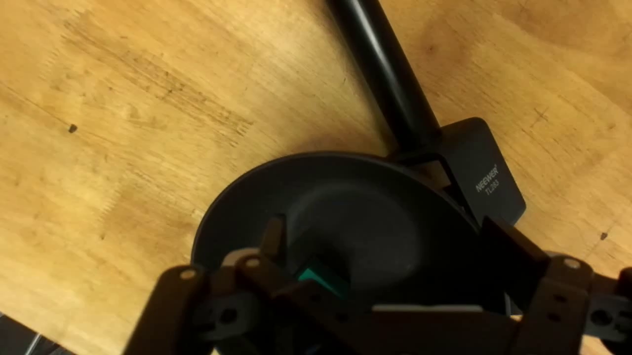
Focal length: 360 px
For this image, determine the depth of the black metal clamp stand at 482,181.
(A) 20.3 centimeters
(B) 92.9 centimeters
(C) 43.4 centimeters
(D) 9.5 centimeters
A

